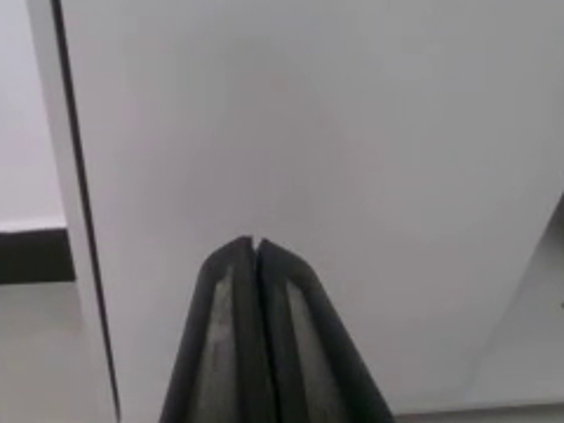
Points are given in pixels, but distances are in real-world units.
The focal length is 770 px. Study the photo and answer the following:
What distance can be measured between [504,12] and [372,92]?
45 millimetres

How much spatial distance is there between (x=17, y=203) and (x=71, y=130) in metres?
0.29

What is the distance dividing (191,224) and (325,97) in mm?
69

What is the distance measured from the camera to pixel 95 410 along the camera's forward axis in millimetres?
500

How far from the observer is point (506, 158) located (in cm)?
29.3

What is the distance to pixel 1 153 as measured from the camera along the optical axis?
1.589 ft

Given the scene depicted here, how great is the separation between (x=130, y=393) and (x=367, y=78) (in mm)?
192

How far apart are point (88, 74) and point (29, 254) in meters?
0.33

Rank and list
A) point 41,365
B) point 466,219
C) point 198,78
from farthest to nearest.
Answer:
1. point 41,365
2. point 466,219
3. point 198,78

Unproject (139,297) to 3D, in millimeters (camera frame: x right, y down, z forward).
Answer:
(-59, 35, 308)

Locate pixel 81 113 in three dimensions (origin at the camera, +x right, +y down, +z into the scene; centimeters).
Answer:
(-6.5, -3.1, 24.4)

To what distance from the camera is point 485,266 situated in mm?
334

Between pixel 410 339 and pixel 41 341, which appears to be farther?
pixel 41 341

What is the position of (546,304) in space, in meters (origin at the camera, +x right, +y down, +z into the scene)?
(0.153, 0.055, 0.466)

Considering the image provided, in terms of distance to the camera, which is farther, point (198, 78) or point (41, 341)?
point (41, 341)

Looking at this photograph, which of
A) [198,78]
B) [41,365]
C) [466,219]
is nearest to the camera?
[198,78]

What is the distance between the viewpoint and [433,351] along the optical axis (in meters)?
0.37

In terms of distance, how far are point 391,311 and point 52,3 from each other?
7.86 inches

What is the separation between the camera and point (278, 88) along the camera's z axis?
0.25 meters

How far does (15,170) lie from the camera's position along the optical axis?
49.4cm

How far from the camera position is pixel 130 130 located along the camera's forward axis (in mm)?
253

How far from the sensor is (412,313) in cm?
34.9

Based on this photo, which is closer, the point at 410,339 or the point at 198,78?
the point at 198,78
